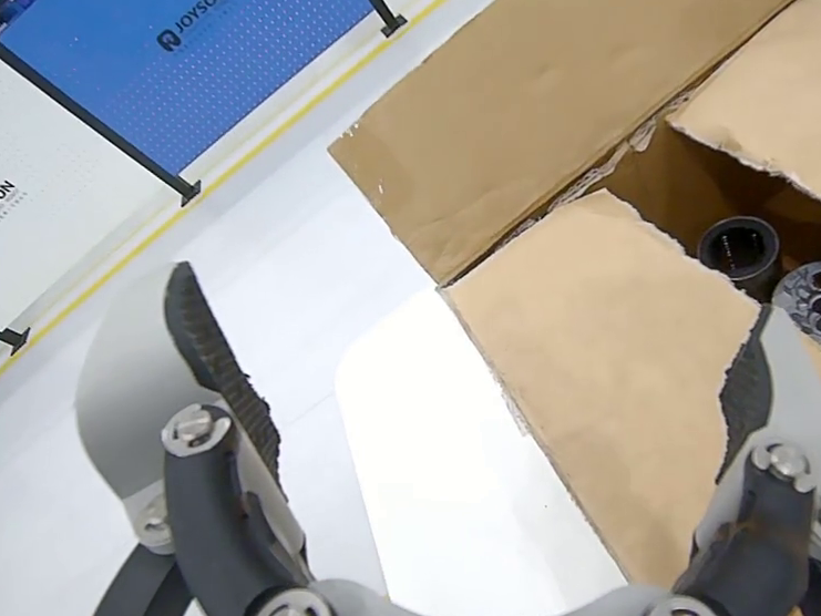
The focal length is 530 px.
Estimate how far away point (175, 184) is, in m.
2.901
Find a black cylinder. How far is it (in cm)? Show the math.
Position in the image: (735, 247)
Opposite edges: (708, 228), (779, 272)
Size in the image = sqrt((779 - 708)^2 + (272 - 228)^2) = 84 px
Physical size: about 5.2 cm
Distance from the camera = focal length * physical size / size in the image = 530 * 5.2 / 84 = 32.8 cm
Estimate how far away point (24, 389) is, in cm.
266.2
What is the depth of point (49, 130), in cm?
253.5
